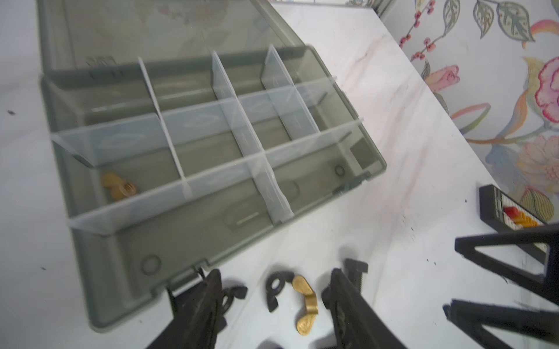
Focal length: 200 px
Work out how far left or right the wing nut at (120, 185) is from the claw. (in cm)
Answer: left: 14.0 cm
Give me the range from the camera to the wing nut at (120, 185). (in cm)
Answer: around 17.6 cm
